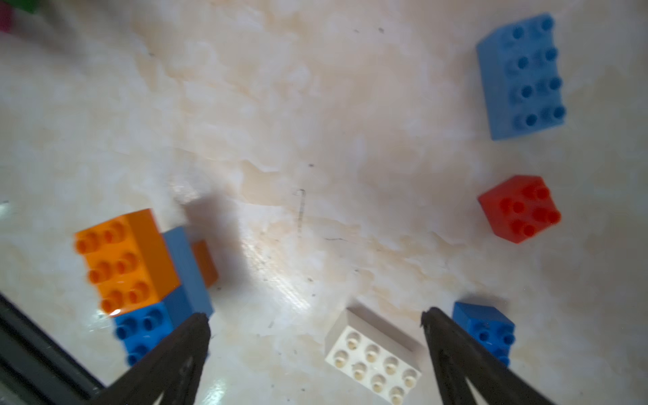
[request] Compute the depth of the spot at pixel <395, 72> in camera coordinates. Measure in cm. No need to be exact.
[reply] Approximately 16 cm.
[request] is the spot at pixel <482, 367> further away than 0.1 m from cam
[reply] no
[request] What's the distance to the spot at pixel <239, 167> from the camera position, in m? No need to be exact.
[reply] Around 0.17 m.
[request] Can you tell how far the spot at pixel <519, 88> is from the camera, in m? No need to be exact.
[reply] Somewhere near 0.14 m.
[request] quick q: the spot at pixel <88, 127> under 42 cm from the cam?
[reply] yes
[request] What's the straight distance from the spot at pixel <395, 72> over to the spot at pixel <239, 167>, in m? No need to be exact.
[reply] Approximately 0.13 m.
